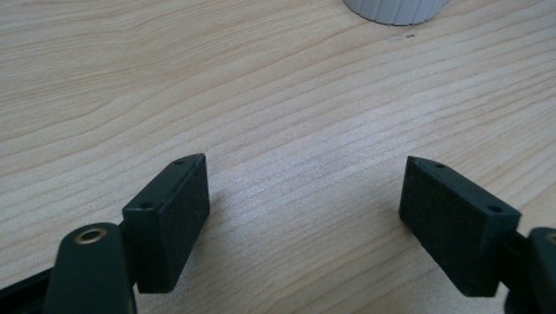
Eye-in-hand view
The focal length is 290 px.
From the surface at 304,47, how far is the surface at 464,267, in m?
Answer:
Just about 0.121 meters.
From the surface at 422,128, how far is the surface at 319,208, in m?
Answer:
Just about 0.061 meters.
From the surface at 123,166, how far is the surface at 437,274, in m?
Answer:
Just about 0.126 meters.
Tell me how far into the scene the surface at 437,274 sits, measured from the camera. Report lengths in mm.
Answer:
I'd say 99 millimeters.
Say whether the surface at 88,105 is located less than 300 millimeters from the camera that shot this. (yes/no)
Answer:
Yes
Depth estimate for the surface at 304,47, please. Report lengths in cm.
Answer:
The depth is 15.0 centimeters.
